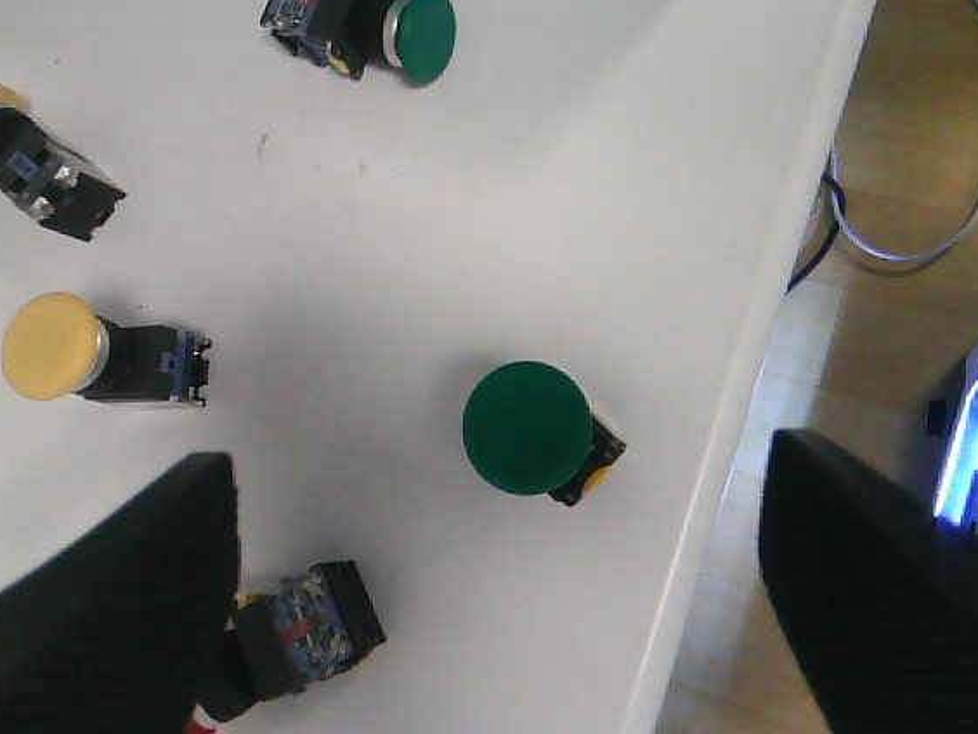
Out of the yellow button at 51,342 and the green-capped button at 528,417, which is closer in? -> The green-capped button
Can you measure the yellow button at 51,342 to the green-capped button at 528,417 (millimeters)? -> 173 mm
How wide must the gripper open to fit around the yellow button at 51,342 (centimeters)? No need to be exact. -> 4 cm
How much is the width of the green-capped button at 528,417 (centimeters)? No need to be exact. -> 4 cm
